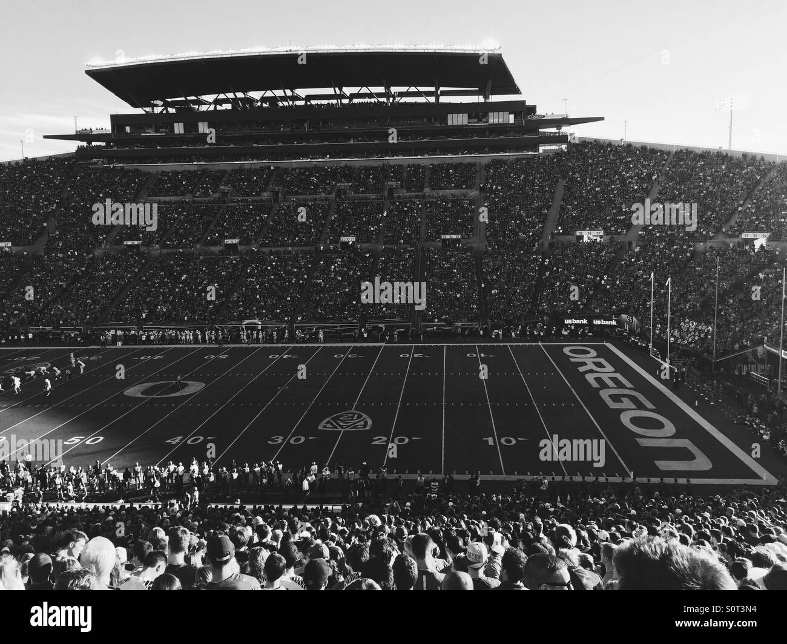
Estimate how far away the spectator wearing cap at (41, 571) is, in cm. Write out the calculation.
Opposite edges: (39, 552), (39, 589)
Actual size ≈ 32.6 cm
Size in the image = 589 - 552 = 37 px
Focal length ≈ 600 px
Distance from the camera = focal length · actual size / size in the image = 600 · 32.6 / 37 = 528.6 cm
